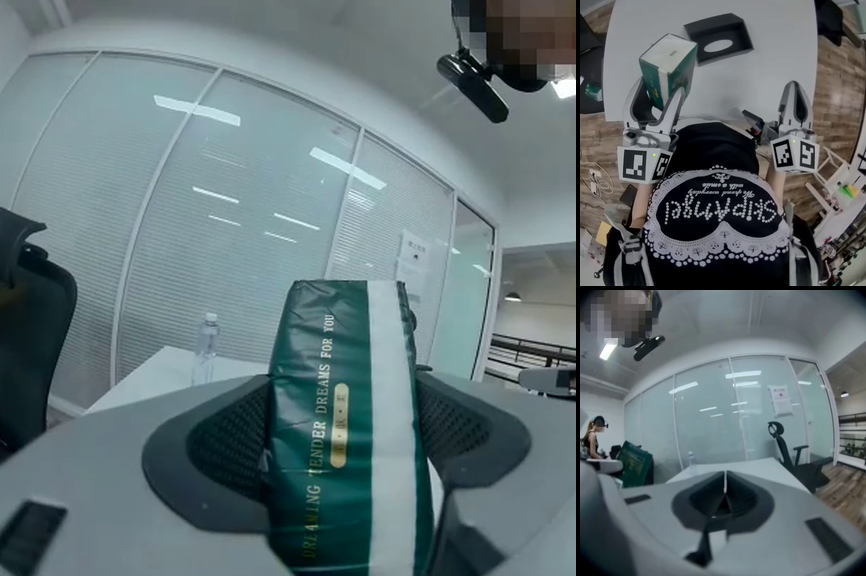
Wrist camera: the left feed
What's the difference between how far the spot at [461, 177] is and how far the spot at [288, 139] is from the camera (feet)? 1.1
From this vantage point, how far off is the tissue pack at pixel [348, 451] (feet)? 0.2
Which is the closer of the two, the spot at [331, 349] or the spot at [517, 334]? spot at [331, 349]
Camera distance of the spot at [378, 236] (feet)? 4.4
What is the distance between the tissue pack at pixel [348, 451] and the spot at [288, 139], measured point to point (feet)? 4.9
